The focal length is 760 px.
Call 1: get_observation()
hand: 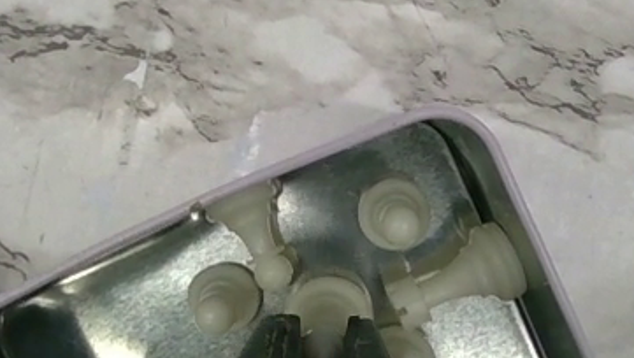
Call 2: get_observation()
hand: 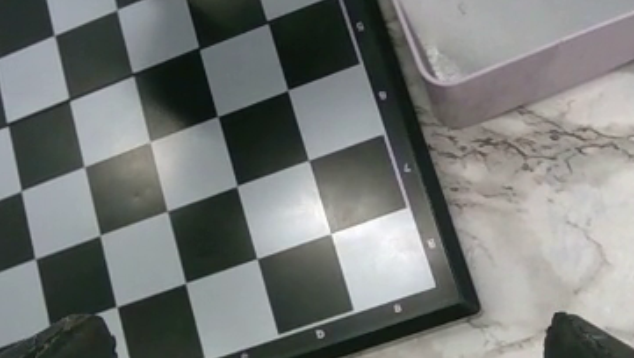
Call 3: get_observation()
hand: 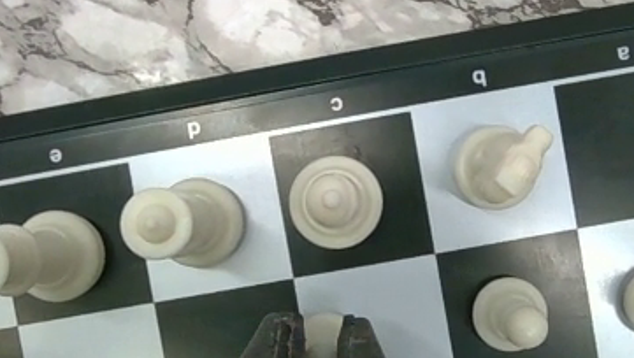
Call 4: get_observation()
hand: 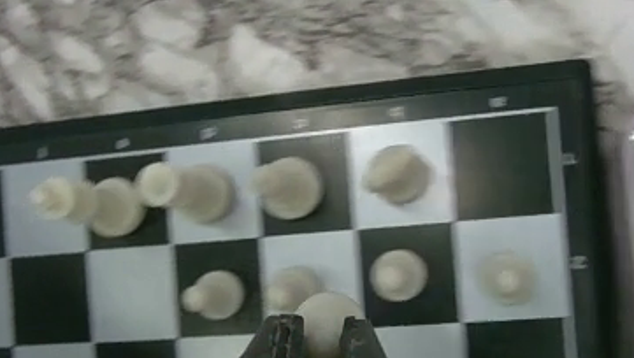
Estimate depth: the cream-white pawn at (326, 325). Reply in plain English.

14.8 cm, roughly.

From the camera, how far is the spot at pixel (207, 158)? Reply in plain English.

The depth is 25.9 cm.

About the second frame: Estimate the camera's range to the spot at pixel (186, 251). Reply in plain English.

Around 31.4 cm.

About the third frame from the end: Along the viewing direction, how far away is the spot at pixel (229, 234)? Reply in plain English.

It's roughly 31.1 cm from the lens.

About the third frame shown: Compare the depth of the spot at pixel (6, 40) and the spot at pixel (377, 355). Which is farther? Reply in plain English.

That would be the spot at pixel (6, 40).

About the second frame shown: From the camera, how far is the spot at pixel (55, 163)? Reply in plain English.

Roughly 33.9 cm from the viewpoint.

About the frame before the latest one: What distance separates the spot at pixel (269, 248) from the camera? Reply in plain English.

It's 16.8 cm away.

